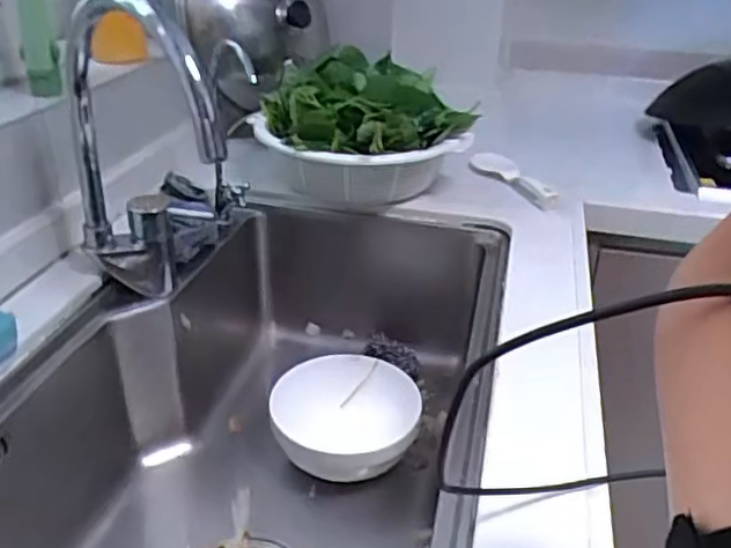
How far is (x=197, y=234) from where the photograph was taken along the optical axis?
88.7cm

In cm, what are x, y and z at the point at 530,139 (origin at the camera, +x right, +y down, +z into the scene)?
(35.3, -28.8, 152.3)

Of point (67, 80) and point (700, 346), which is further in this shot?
point (67, 80)

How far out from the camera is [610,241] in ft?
3.32

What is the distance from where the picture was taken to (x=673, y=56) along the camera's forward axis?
1.36m

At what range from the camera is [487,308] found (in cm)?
84.1

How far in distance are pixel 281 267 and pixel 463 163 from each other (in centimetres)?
32.2

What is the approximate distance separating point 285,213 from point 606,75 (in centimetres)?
82.1

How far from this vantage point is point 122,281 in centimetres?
78.5

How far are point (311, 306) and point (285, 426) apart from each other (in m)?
0.23

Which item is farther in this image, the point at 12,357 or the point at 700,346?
the point at 12,357

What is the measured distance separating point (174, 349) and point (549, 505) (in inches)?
18.93

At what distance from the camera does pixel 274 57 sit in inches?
47.82

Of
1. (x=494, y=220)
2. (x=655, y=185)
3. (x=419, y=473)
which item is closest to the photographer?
(x=419, y=473)

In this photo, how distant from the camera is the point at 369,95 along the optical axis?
3.030ft

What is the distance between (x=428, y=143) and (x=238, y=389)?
45.5 cm

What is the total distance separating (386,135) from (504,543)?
0.55 m

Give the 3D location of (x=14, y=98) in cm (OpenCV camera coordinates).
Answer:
(-39.5, -19.7, 80.2)

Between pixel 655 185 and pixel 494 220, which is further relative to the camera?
pixel 655 185

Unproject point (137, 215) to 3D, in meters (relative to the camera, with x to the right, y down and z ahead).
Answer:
(-0.243, -0.062, 0.759)

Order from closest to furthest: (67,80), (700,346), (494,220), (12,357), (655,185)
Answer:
(700,346) < (12,357) < (67,80) < (494,220) < (655,185)

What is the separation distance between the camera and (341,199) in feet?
3.13

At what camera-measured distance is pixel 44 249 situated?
77.9 cm
